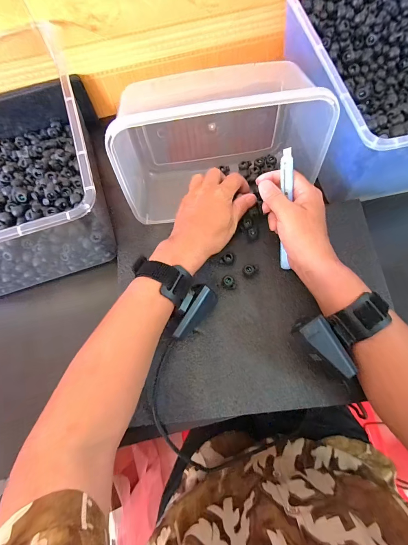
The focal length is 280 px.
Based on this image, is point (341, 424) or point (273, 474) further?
point (341, 424)

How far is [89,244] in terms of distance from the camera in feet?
1.117

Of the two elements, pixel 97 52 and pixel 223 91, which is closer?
pixel 223 91

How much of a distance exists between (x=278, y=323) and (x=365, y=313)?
3.83 inches

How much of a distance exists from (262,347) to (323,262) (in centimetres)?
12.0

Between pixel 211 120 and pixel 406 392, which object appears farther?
pixel 211 120

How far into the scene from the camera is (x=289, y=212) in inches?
12.27

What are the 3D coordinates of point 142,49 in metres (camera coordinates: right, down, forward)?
(-0.090, -0.327, 0.416)

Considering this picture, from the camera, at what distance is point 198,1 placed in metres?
0.380

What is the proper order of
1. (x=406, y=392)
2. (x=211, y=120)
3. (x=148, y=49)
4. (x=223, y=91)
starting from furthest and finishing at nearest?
1. (x=148, y=49)
2. (x=211, y=120)
3. (x=223, y=91)
4. (x=406, y=392)

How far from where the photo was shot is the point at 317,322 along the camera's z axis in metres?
0.286

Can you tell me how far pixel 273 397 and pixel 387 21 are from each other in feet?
1.651

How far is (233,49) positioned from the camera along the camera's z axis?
44.0cm

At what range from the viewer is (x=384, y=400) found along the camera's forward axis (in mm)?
278

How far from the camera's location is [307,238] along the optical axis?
11.90 inches

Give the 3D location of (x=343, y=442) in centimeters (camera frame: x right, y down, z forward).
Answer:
(20.2, 24.6, 41.0)

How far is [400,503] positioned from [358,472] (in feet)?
0.427

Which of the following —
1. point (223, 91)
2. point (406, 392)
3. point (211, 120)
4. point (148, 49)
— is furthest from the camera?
point (148, 49)

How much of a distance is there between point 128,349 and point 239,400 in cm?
14.5

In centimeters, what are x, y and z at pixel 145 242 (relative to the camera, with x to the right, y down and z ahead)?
(-8.1, -4.2, 38.8)

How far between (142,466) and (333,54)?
3.072ft

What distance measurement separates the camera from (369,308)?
0.921 ft

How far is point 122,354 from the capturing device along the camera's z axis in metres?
0.251
